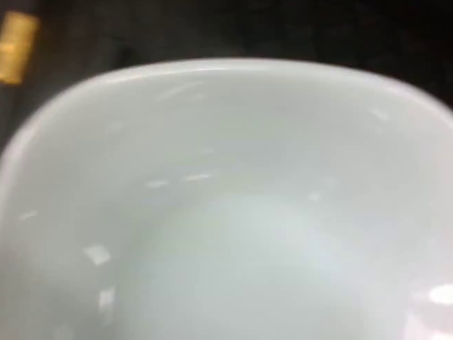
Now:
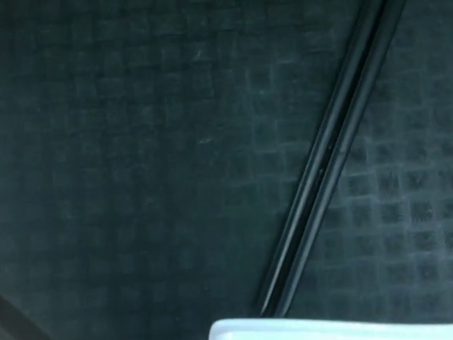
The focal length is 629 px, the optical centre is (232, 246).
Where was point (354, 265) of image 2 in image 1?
out of view
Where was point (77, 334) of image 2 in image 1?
out of view
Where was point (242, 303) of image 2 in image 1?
out of view
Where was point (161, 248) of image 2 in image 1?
out of view
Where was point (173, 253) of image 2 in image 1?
out of view
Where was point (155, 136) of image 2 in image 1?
out of view
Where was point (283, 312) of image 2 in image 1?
out of view
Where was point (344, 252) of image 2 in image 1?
out of view
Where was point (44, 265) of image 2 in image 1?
out of view
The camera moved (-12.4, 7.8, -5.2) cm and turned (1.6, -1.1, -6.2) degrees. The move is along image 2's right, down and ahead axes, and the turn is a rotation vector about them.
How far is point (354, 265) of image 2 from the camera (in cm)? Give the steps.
Match in image 1: out of view, so can't triangulate
Depth ≈ 22.6 cm
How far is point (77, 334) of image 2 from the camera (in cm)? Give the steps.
Match in image 1: out of view, so can't triangulate
Depth ≈ 22.6 cm
